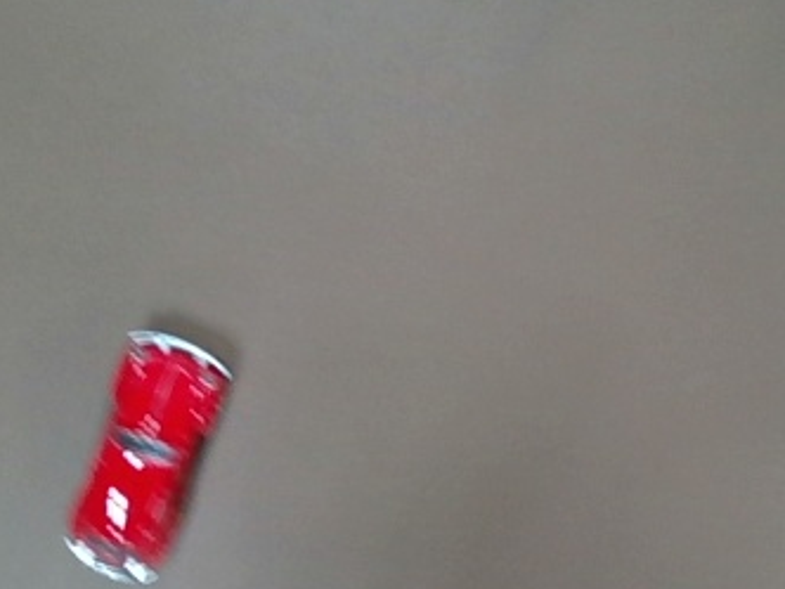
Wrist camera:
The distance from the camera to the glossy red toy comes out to 39.2 cm.
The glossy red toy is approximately 4.2 cm in width.
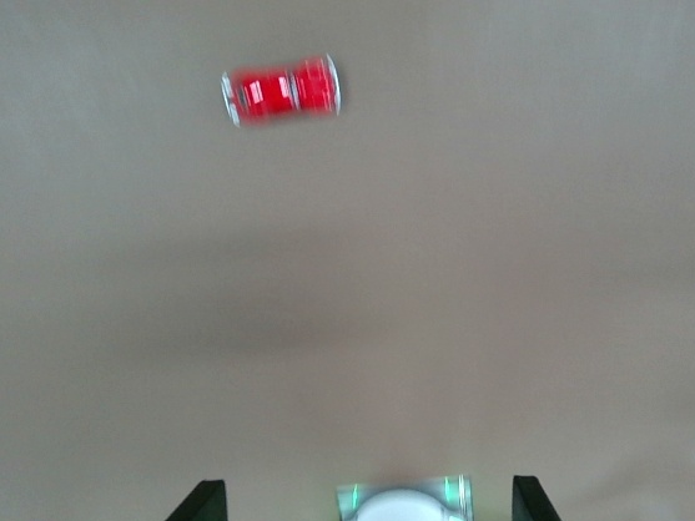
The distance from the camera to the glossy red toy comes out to 48.8 cm.
